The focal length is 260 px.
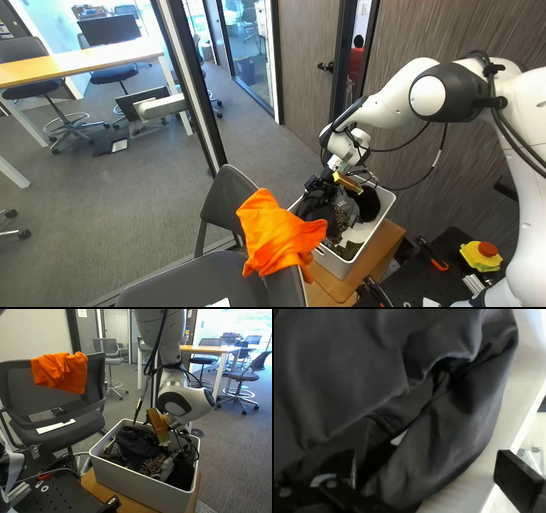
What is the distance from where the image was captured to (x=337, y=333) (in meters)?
0.145

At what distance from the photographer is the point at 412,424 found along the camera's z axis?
0.166 m

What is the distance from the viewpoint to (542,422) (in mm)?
2782

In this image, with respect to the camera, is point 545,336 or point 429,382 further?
point 545,336

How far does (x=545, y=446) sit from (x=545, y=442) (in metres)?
0.047

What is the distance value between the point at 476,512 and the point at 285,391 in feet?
0.425

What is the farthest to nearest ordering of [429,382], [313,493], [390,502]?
[429,382] → [390,502] → [313,493]

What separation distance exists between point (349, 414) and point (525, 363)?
0.171 meters

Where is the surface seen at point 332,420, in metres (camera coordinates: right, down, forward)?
(-0.042, 0.005, 0.137)

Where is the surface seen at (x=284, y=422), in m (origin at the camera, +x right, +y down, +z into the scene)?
(-0.066, 0.006, 0.130)

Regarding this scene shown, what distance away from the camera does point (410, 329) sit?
0.535 ft

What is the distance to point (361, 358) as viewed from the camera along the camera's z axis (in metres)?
0.148

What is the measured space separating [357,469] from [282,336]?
87 mm

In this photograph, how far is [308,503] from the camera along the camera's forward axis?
104mm

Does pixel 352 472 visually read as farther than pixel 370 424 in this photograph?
No

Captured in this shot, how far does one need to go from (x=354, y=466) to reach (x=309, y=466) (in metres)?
0.027

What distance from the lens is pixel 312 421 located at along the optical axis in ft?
0.437

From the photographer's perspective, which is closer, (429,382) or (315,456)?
(315,456)

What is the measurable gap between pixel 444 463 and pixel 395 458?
0.030 metres

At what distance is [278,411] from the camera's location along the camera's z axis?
12.9 cm

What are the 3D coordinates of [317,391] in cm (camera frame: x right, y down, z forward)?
(-4.9, -1.1, 13.5)

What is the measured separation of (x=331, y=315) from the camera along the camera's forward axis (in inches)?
5.69

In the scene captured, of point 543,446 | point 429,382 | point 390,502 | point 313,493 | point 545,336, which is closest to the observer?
point 313,493
